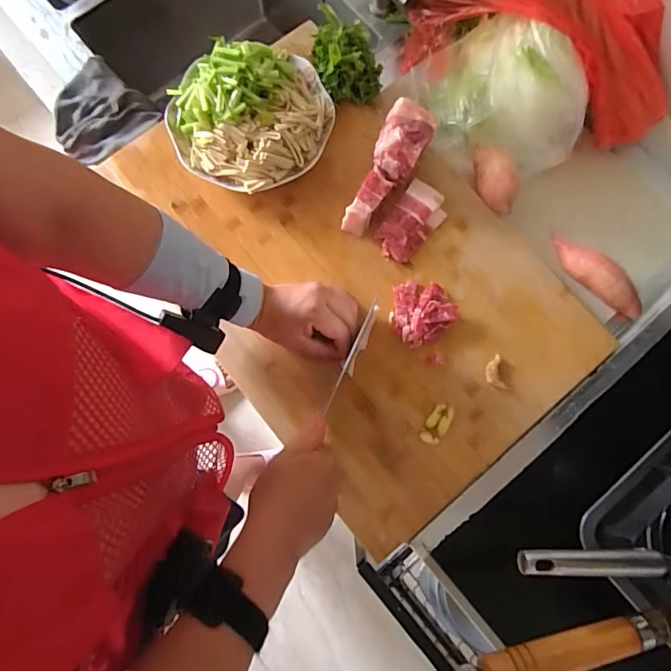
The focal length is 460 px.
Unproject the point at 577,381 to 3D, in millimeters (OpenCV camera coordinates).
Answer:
(283, 53, 539)

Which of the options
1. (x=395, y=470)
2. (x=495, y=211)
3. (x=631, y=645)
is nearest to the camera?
(x=631, y=645)

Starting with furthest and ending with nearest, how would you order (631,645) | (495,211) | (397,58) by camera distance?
(397,58) → (495,211) → (631,645)

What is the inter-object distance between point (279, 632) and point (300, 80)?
128.4 centimetres

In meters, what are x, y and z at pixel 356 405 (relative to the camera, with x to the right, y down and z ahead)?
(0.024, 0.081, 0.538)

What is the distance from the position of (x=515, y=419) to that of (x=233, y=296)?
344mm

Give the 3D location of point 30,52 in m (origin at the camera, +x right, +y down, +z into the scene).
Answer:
(-0.441, -0.410, 0.668)

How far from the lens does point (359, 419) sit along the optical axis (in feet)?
1.76

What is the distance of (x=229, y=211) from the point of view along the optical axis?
1.936 ft

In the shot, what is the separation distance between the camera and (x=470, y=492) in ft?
1.76

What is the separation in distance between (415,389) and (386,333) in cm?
7.4

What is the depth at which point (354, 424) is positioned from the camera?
1.758ft

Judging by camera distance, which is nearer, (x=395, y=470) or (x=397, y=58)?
(x=395, y=470)

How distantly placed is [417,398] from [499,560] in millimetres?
262

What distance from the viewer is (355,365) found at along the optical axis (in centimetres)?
54.3

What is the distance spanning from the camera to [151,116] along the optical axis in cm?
62.9

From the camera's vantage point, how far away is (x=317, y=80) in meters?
0.59

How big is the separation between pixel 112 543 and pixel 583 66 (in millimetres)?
667

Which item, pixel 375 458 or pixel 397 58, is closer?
pixel 375 458

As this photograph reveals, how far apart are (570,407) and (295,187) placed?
1.424 ft

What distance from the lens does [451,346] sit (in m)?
0.56

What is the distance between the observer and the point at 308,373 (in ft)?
1.81

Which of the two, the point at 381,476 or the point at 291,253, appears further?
the point at 291,253
